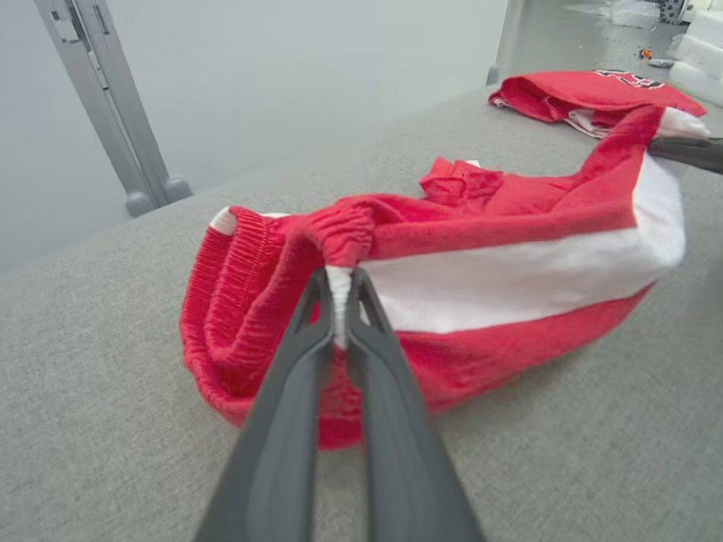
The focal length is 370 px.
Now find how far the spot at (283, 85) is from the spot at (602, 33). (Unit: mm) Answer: 2963 millimeters
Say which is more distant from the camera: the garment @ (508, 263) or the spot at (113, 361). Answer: the spot at (113, 361)
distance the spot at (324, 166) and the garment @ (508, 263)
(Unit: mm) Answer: 253 millimeters
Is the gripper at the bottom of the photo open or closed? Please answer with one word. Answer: Closed
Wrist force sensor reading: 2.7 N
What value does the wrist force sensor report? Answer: The wrist force sensor reports 2.7 N.
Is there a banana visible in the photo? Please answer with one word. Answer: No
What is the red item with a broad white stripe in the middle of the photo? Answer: It is a piece of red and white fabric that appears to be a garment.
